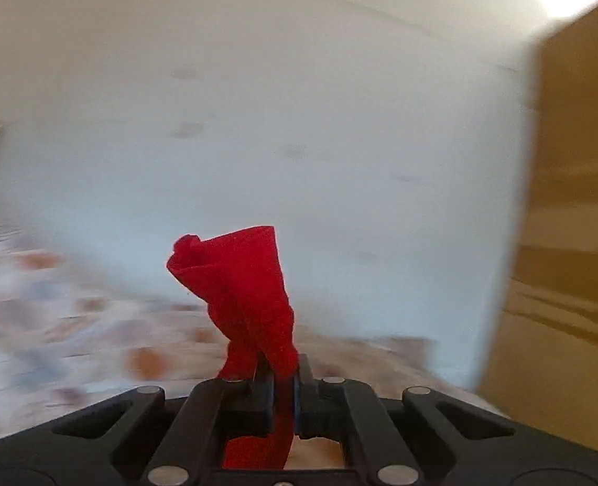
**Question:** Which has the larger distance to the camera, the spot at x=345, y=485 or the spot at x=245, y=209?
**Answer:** the spot at x=245, y=209

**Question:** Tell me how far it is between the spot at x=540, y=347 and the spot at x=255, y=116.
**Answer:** 1.33 m

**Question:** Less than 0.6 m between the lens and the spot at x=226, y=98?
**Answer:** no

